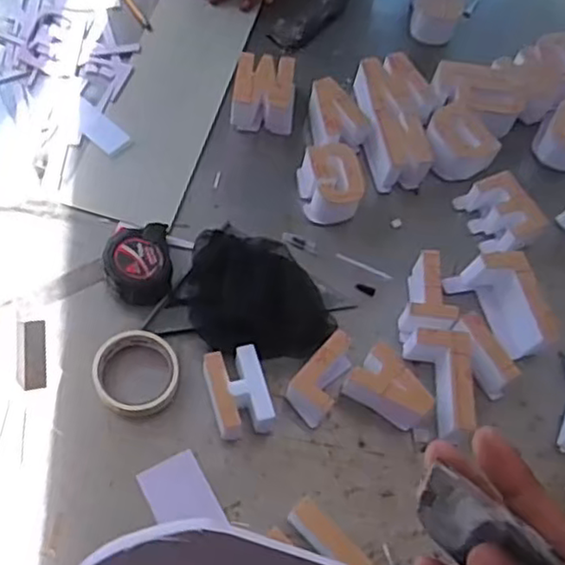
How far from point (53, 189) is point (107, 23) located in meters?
0.29

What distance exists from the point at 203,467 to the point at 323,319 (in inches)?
8.48

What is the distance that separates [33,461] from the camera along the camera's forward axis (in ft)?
2.19

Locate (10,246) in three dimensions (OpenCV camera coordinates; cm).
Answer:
(-32.4, -4.4, 78.1)

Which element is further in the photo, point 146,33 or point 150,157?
point 146,33

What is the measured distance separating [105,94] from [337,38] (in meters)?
0.34

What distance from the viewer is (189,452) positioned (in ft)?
2.27

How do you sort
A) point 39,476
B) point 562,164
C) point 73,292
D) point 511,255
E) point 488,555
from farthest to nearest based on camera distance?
point 562,164, point 511,255, point 73,292, point 39,476, point 488,555

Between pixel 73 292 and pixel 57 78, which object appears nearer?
pixel 73 292

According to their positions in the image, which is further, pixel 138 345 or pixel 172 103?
pixel 172 103

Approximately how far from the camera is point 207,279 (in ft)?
2.46

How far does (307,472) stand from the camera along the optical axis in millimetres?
702

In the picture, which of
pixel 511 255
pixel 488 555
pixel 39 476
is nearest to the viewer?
pixel 488 555

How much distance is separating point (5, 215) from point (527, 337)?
24.44 inches

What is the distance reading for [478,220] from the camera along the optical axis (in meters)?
0.88

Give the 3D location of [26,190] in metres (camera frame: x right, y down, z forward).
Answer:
(-0.316, -0.113, 0.817)

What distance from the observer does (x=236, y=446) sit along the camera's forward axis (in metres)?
0.72

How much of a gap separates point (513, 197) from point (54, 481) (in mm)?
608

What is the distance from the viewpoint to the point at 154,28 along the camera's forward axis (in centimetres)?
98.2

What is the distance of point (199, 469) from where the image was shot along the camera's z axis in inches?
26.86

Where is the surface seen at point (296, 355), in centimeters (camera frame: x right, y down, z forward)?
(1.4, 8.2, 75.9)

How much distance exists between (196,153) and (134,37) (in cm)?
21.7

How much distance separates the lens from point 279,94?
0.90 meters
